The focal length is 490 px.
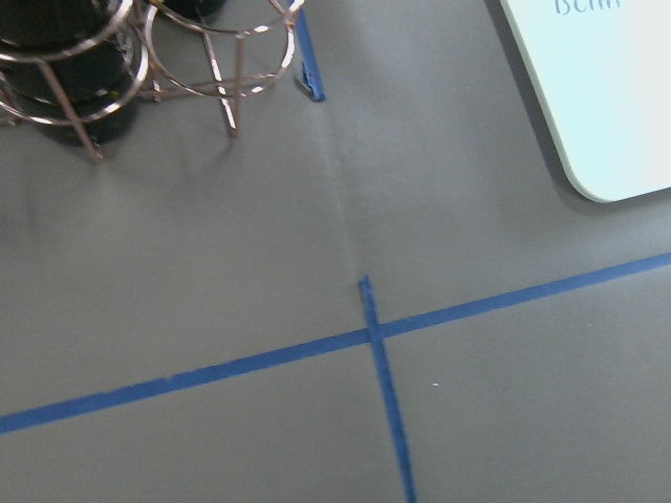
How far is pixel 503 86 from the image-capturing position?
1.343ft

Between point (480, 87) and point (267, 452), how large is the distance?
323mm

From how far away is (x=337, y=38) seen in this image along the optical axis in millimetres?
381

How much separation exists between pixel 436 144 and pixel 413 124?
2.4cm

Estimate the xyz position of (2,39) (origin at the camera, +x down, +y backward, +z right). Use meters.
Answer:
(-0.091, -0.204, -0.140)

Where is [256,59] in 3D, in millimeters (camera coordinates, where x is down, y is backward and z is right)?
(-144, -360, -59)

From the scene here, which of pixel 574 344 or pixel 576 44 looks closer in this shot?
pixel 574 344

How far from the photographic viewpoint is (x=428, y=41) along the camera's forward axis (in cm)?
40.2

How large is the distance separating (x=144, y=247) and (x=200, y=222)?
0.039 m

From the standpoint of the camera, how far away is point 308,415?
31.0 cm

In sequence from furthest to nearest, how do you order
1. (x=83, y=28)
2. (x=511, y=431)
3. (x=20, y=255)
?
(x=511, y=431) > (x=20, y=255) > (x=83, y=28)

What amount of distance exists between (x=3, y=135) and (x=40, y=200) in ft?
0.161

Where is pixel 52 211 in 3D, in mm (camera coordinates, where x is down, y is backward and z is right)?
(-27, -302, -175)

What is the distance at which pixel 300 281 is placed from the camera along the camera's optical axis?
1.079 feet

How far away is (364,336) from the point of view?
332 millimetres

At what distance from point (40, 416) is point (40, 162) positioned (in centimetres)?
15.4

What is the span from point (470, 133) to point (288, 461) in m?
0.278

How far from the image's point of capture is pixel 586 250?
0.391 meters

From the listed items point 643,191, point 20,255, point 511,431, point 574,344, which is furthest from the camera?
point 643,191

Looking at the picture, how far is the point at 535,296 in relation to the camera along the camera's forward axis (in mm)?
370

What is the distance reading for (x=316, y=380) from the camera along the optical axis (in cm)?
31.6

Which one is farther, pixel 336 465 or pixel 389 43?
pixel 389 43
